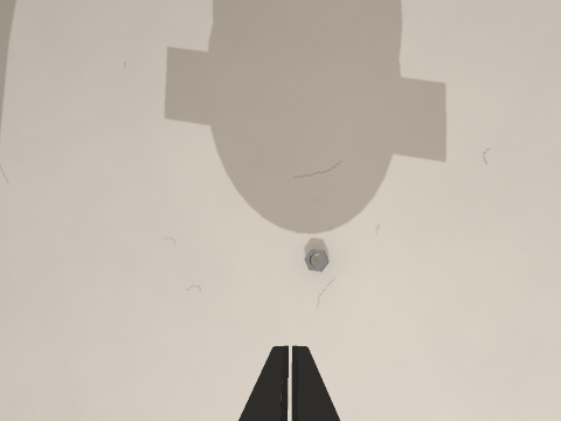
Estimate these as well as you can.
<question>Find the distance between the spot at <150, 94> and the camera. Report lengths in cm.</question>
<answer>20.8cm or so.</answer>
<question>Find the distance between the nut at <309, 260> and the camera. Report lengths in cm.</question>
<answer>17.3cm or so.</answer>
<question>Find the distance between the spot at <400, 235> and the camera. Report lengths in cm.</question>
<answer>17.1cm or so.</answer>
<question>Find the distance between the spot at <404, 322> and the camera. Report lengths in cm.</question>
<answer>16.5cm or so.</answer>
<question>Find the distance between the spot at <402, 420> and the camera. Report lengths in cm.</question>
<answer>16.0cm or so.</answer>
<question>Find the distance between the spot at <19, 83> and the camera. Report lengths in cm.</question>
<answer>22.6cm or so.</answer>
